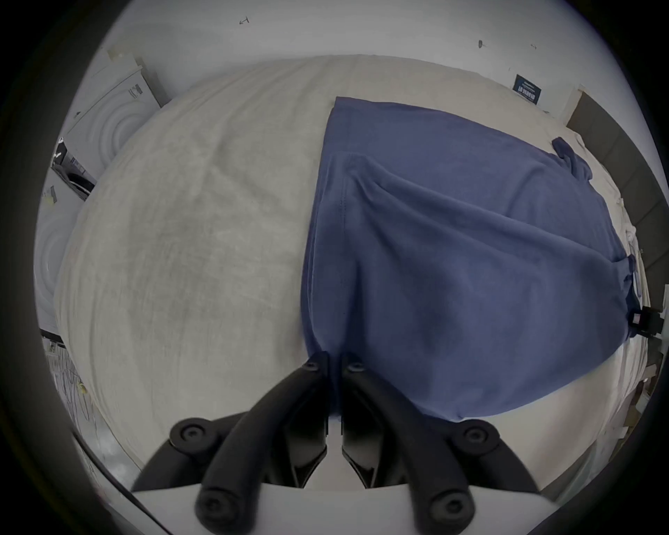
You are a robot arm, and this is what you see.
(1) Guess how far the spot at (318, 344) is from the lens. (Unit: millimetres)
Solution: Looks like 110 millimetres.
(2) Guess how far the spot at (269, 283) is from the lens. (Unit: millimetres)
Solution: Looks like 125 millimetres.
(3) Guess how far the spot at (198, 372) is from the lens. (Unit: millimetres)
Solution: Looks like 105 millimetres.
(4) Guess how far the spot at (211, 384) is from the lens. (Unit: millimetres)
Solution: Looks like 102 millimetres.
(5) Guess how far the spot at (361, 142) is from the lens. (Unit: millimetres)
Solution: Looks like 160 millimetres.
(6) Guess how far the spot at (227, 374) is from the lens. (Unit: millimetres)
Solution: Looks like 105 millimetres.
